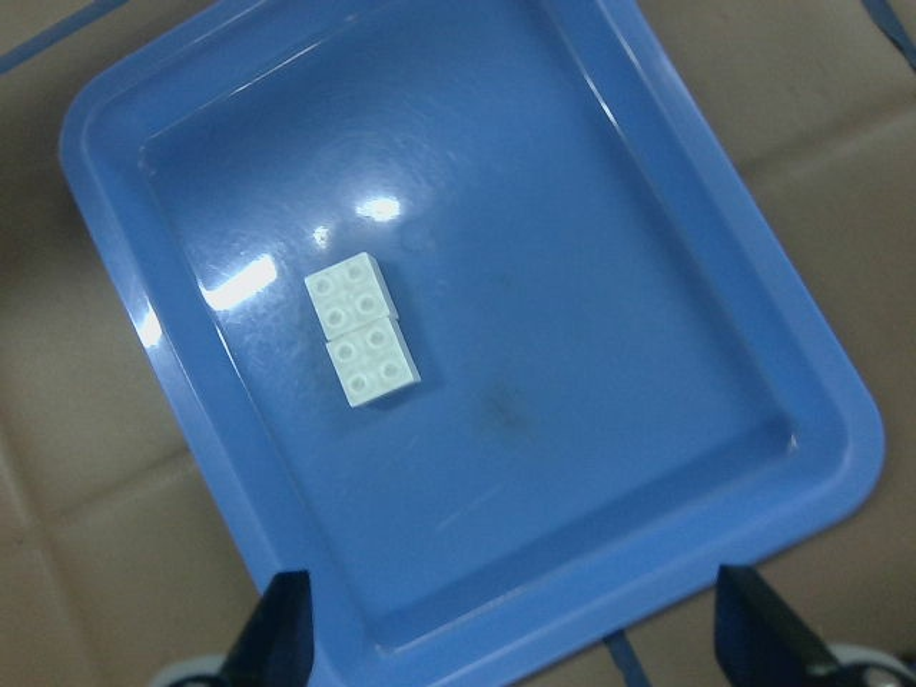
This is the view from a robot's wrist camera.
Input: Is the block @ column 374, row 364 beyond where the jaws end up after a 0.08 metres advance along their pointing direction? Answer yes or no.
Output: yes
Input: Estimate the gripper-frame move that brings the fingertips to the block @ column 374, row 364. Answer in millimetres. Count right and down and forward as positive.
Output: [-52, -36, 143]
